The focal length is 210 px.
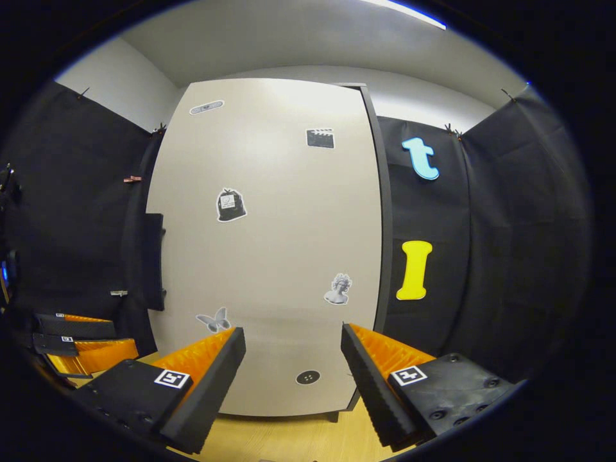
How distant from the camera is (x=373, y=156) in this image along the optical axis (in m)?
0.320

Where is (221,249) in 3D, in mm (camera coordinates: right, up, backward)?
(-136, -34, -304)

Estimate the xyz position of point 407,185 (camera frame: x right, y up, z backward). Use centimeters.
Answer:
(47.4, 24.1, -87.2)

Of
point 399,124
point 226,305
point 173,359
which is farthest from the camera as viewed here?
point 399,124

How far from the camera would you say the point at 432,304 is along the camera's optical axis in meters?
0.798

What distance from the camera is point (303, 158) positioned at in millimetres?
323

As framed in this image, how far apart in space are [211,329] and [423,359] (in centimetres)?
33.6

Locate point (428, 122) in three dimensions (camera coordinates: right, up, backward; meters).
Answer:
(0.770, 0.757, -0.949)

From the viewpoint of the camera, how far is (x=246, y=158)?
0.318 meters

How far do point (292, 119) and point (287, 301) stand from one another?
36.3cm

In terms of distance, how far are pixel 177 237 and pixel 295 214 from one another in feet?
0.677

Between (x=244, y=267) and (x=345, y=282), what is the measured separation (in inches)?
6.31

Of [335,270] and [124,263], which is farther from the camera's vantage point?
[124,263]

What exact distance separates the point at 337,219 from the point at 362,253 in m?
0.072

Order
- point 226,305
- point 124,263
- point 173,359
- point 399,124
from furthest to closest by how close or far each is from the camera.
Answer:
point 399,124
point 124,263
point 226,305
point 173,359

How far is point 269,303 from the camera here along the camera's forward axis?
0.303 m

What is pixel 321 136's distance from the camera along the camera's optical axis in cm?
32.8

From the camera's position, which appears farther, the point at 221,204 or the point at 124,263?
the point at 124,263

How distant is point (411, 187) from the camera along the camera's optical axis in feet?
2.849

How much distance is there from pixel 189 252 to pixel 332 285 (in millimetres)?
240

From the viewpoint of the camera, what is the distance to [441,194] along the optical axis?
84.2 centimetres

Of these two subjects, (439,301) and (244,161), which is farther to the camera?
(439,301)

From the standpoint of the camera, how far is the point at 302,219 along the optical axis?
1.032 feet
